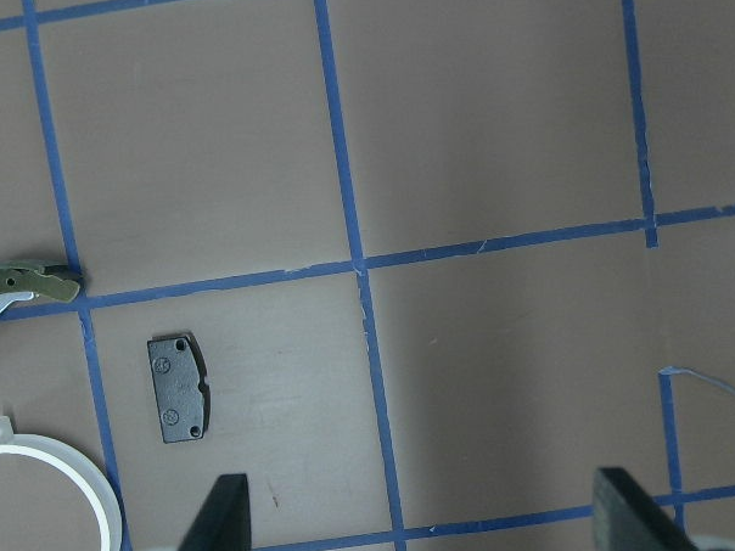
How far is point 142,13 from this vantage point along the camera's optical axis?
463mm

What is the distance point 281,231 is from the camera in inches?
18.62

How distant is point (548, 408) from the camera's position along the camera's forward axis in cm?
47.6

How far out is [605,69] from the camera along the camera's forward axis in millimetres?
455

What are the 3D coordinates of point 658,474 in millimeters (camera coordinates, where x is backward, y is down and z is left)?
(-477, 171, -249)

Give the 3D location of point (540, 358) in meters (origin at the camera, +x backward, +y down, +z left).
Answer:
(-0.473, 0.070, -0.146)

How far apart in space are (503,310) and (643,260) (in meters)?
0.122

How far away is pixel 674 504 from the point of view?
478 mm

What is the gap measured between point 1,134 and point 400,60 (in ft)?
1.109

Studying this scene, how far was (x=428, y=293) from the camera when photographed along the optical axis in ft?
1.551

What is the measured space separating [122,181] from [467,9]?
0.317 m

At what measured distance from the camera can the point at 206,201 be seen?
1.552 feet

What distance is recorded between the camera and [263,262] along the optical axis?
475 mm

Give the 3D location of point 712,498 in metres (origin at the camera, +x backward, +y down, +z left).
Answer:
(-0.477, 0.191, -0.296)

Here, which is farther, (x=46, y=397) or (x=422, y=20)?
(x=46, y=397)

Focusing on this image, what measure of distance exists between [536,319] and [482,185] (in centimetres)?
12.0

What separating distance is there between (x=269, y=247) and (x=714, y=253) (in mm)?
369

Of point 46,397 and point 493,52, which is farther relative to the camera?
point 46,397

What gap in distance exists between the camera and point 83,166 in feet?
1.556

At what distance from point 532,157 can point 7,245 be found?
44.6cm
